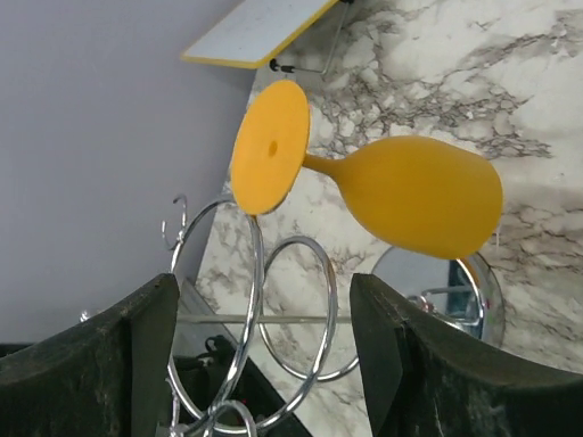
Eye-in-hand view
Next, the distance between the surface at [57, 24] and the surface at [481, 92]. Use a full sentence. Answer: The surface at [481, 92] lies at a distance from the surface at [57, 24] of about 0.595 meters.
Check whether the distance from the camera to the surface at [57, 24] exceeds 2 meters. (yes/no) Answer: no
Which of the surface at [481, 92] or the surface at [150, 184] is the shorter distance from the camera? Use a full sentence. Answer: Depth-wise, of the surface at [481, 92] and the surface at [150, 184], the nearer is the surface at [481, 92].
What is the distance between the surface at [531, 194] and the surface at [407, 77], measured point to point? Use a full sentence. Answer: The distance of the surface at [531, 194] from the surface at [407, 77] is about 0.200 meters.
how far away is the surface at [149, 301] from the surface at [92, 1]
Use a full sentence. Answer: A straight line from the surface at [92, 1] to the surface at [149, 301] would be 0.702 meters long.
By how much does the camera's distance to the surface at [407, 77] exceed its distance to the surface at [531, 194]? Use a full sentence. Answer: Seen from the camera, the surface at [407, 77] lies further off than the surface at [531, 194] by about 0.131 meters.
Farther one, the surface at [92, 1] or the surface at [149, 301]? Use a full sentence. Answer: Measured from the camera, the farther of the surface at [92, 1] and the surface at [149, 301] is the surface at [92, 1].
